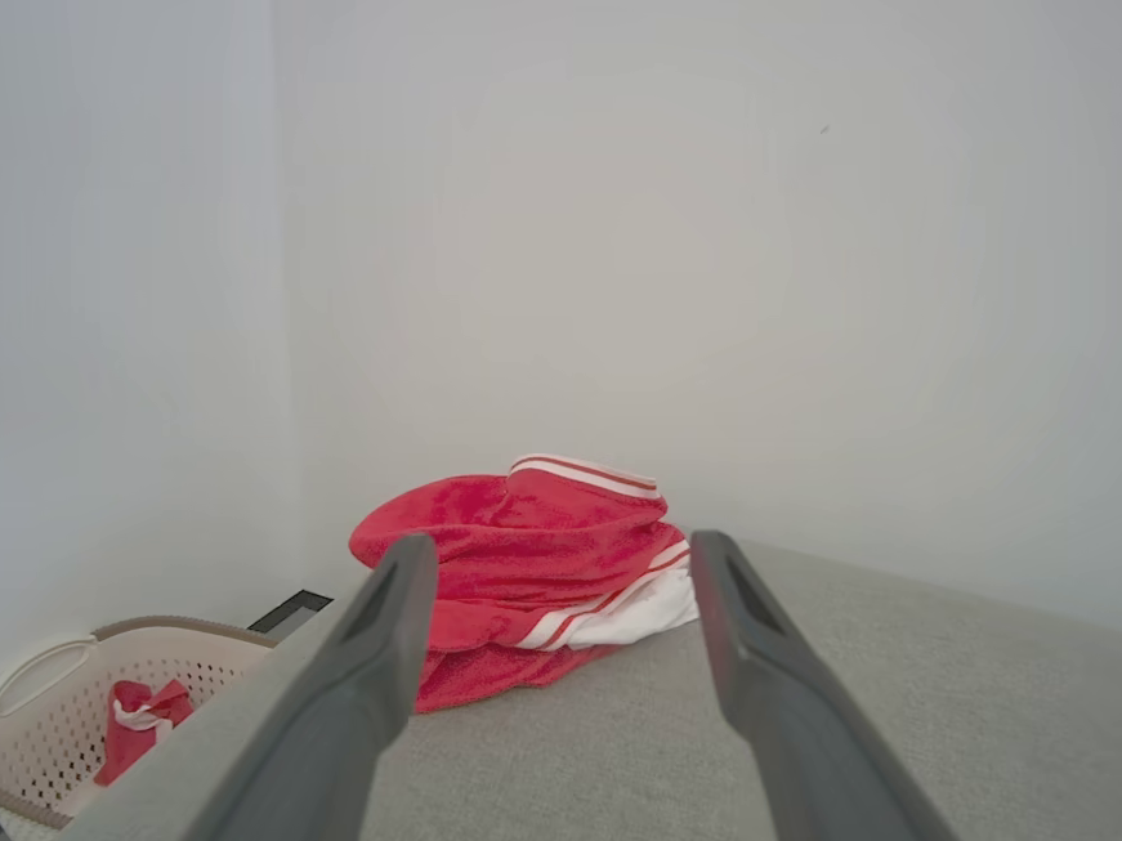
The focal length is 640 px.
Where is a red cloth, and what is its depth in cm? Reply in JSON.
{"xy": [548, 532], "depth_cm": 35.3}
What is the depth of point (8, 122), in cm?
50.5
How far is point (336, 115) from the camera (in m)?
0.70
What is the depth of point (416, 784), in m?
0.29
